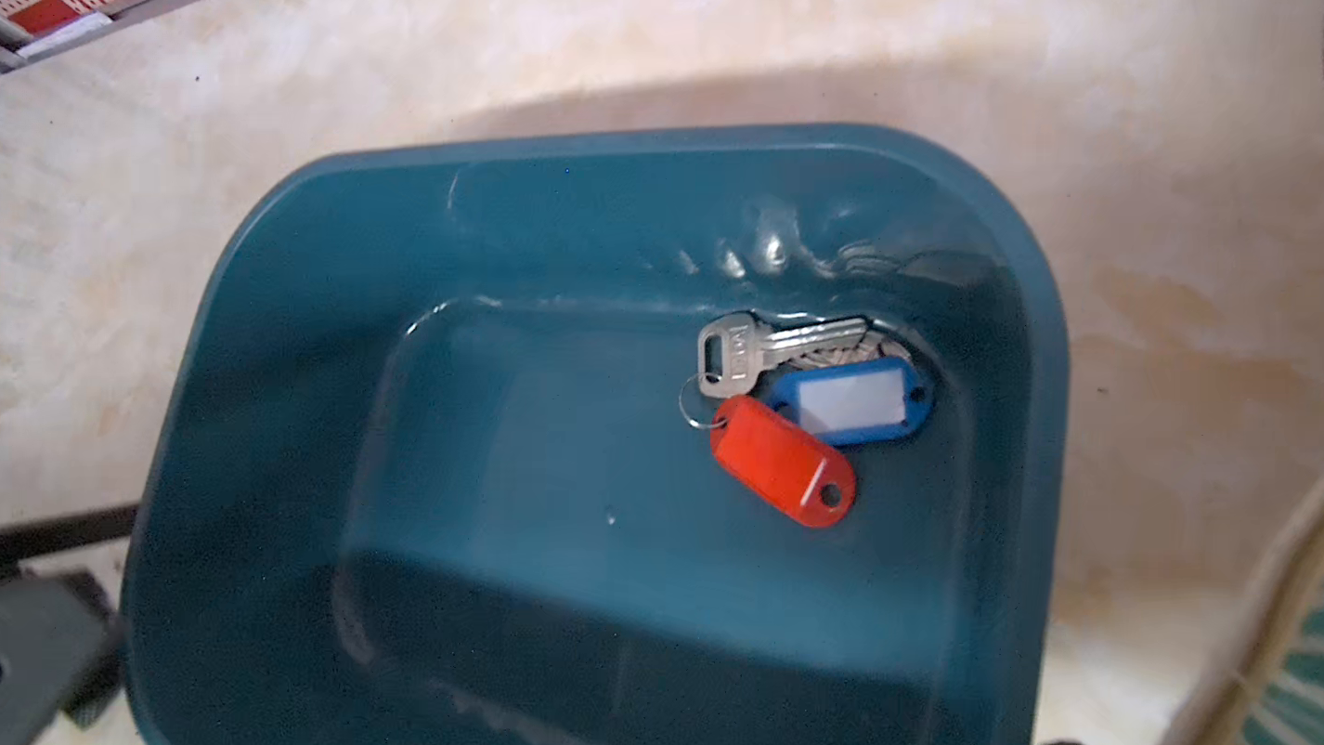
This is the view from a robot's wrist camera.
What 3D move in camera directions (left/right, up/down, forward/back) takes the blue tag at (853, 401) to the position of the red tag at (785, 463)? left by 0.019m, down by 0.016m, forward by 0.001m
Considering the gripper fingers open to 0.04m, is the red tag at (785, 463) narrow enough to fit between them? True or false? true
